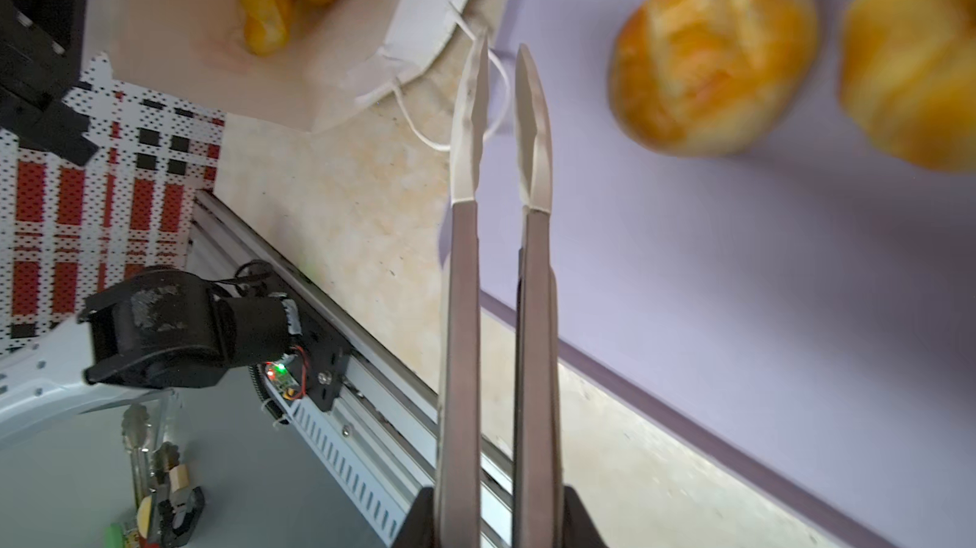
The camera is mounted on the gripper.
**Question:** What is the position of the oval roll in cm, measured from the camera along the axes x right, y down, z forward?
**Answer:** (8.8, -8.4, 15.9)

